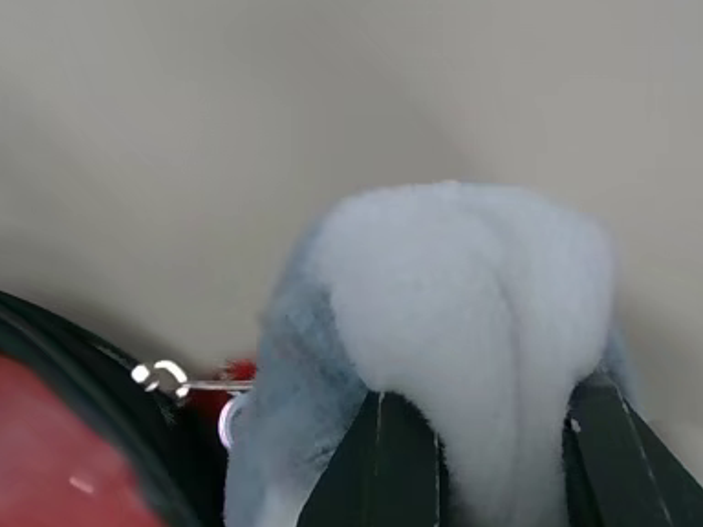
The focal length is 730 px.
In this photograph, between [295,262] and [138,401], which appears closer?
[295,262]

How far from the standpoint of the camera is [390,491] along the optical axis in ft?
0.21

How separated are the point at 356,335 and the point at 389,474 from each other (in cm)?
1.7

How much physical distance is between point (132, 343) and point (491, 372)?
0.11m

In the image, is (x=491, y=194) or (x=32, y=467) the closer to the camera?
(x=491, y=194)

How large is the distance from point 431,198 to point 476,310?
0.058ft

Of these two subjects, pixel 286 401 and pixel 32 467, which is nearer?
pixel 286 401

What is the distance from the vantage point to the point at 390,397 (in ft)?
0.25

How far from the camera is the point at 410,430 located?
0.233 feet

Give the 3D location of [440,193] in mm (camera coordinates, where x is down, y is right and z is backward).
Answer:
(-8, 11, -88)

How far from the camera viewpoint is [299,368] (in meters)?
0.09

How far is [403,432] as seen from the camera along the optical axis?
71mm

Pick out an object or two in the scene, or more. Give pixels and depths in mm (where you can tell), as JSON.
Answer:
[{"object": "soft pale grey-blue fluffy ball", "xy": [447, 355], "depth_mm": 73}, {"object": "small metal ring", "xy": [160, 381]}]

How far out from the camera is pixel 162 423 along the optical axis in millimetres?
147

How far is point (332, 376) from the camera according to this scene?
0.09 m

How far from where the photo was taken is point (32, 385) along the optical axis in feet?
0.49

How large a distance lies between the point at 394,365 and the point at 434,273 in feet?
0.04

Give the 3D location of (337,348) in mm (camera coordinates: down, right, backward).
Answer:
(10, -2, -84)
